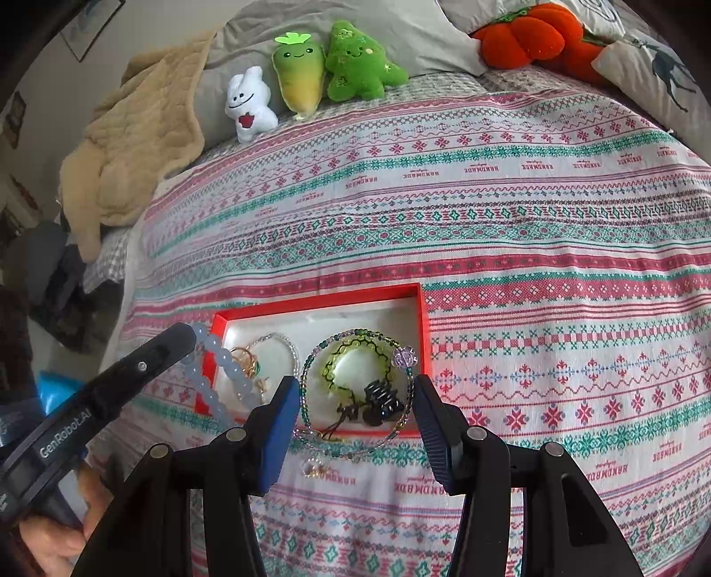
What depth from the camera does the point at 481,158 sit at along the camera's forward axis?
26.3cm

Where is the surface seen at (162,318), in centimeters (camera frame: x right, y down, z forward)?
(-29.3, 0.9, 33.7)

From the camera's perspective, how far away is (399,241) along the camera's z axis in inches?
9.49

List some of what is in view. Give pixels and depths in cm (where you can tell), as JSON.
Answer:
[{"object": "pale blue bead bracelet", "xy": [213, 372]}, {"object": "thin green beaded bracelet", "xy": [355, 332]}, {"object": "red jewelry box", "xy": [425, 327], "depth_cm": 16.4}, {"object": "pearl bracelet", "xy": [289, 349]}, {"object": "patterned bedspread", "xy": [533, 212], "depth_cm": 22.1}]

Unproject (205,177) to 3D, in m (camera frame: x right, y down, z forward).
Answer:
(-0.294, -0.263, 0.426)

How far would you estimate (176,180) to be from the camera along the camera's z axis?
476 mm

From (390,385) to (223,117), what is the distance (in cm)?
76.2

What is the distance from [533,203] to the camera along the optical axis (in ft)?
0.745

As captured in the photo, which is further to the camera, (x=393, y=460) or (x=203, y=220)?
(x=203, y=220)

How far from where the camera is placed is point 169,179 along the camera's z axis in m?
0.486

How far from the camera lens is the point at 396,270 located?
0.776 ft

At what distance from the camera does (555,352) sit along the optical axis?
16.3cm

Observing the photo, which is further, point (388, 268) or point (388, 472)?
point (388, 268)

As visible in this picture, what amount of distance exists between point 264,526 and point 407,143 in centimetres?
44.6

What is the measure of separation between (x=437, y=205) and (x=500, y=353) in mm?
165

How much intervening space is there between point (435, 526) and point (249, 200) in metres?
0.456

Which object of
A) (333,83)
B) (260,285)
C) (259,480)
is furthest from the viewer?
(333,83)

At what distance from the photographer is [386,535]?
0.487 feet
